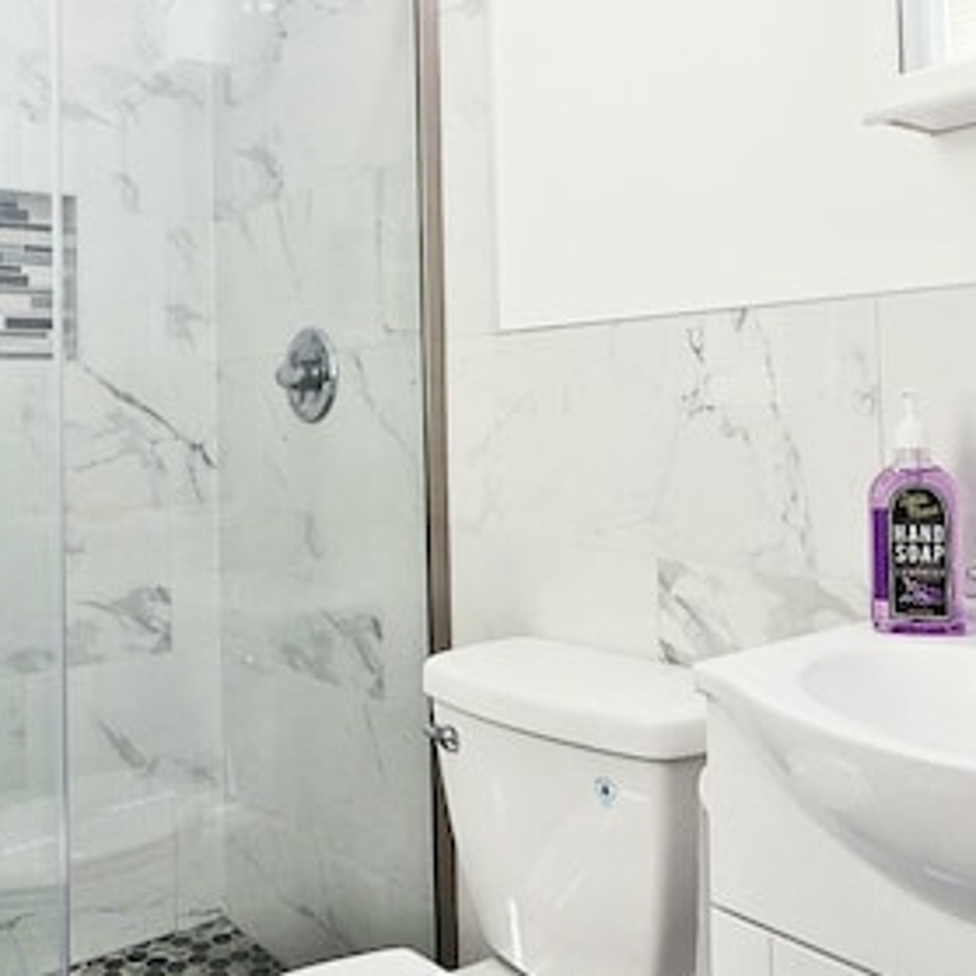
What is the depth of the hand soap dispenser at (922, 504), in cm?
101.2
